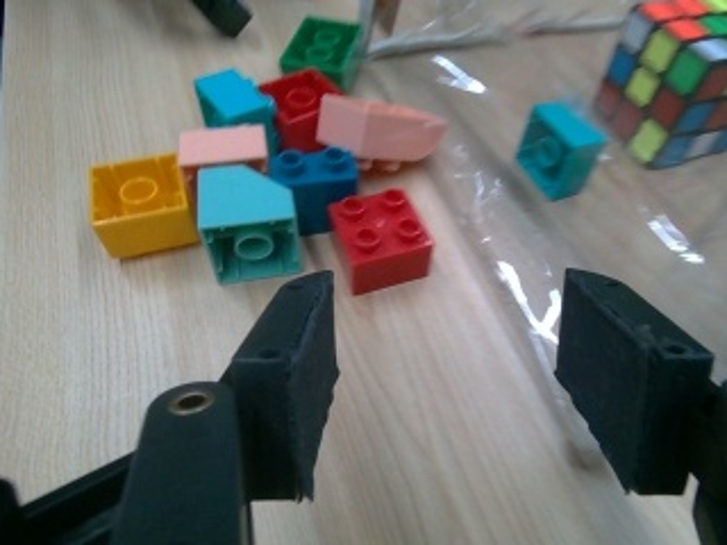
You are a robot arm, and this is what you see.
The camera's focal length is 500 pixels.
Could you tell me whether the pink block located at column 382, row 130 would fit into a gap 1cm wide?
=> No.
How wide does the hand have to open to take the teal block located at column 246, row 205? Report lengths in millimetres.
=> I'd put it at 31mm.
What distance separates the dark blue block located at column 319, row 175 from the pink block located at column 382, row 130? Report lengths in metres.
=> Roughly 0.037m in a straight line.
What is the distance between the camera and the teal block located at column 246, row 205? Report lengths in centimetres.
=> The teal block located at column 246, row 205 sits about 16.7cm away.
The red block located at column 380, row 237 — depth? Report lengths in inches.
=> It's about 6.9in away.
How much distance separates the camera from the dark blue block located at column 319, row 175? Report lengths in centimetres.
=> Estimated at 18.3cm.
